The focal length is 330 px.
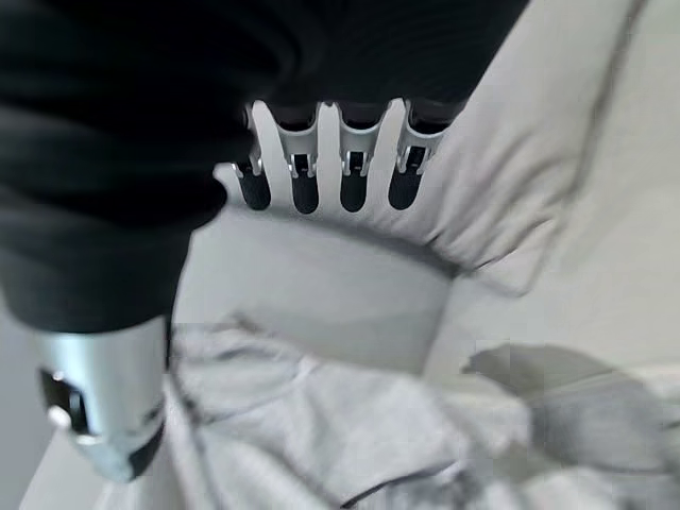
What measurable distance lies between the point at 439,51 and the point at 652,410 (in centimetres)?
20.7

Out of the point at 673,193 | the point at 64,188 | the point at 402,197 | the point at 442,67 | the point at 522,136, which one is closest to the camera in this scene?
the point at 64,188

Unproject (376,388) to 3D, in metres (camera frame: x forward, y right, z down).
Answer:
(0.217, 0.034, 0.076)

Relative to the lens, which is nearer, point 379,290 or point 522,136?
point 522,136

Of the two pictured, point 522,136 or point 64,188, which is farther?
point 522,136

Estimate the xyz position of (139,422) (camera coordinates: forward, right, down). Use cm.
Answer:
(6.6, -3.6, 2.9)

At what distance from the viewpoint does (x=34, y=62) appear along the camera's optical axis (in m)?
0.037

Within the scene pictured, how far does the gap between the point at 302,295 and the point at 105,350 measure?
0.344 meters

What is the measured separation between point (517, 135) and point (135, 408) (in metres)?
0.345

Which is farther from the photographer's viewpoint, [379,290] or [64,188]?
[379,290]

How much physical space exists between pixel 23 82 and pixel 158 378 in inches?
2.01

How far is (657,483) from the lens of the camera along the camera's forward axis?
0.495 feet

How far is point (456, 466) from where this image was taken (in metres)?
0.174

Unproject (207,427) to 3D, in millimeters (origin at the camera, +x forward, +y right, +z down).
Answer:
(237, -82, 110)

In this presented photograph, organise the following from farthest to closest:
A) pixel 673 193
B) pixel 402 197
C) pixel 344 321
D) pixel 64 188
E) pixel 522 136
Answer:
1. pixel 344 321
2. pixel 522 136
3. pixel 673 193
4. pixel 402 197
5. pixel 64 188

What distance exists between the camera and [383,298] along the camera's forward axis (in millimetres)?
414

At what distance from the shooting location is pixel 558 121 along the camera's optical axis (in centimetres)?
29.1

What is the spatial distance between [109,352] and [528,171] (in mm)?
348

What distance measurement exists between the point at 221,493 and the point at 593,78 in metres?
0.427

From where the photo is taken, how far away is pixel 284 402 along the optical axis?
0.772ft

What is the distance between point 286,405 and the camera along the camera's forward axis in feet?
0.765

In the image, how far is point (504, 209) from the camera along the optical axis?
321 mm

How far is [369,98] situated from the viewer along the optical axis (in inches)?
2.99
